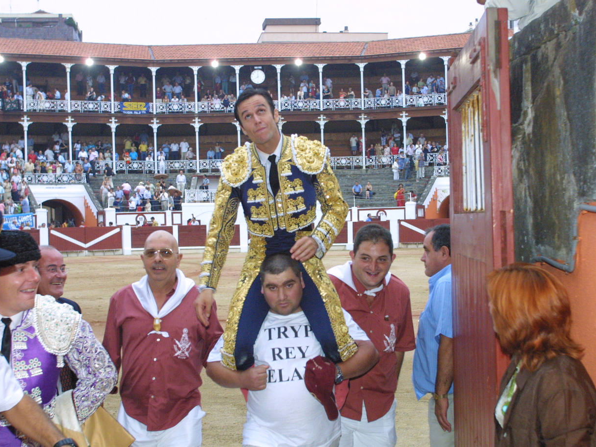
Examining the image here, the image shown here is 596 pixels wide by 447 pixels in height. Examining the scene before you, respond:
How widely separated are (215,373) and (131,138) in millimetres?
26918

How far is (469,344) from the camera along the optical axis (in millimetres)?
2395

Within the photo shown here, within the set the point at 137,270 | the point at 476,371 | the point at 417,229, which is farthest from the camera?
the point at 417,229

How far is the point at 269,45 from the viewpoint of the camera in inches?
1144

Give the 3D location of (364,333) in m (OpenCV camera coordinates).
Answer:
(0.28, 0.47, 2.70)

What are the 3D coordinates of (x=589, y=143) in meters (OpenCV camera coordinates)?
(0.81, -0.22, 1.74)

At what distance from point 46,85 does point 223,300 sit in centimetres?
2173

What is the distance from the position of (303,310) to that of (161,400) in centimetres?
90

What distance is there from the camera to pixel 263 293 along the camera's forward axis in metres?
2.50

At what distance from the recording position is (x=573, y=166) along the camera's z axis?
6.03ft

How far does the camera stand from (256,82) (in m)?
28.0

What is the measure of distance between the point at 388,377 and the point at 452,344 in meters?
0.43

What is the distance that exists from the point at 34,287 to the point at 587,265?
67.3 inches

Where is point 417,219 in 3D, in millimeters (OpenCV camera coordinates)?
(3632, -112, 19223)

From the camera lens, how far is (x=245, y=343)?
2.48 meters

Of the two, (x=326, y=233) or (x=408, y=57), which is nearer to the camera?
(x=326, y=233)

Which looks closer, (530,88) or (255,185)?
(530,88)

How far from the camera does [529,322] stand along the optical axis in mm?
1624

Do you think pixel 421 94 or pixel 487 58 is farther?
pixel 421 94

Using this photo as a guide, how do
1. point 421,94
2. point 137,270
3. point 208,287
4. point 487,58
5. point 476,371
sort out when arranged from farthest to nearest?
point 421,94, point 137,270, point 208,287, point 476,371, point 487,58

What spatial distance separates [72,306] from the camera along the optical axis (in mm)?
2737

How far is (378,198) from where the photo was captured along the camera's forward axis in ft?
73.6

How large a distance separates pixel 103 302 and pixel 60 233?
9.87 m
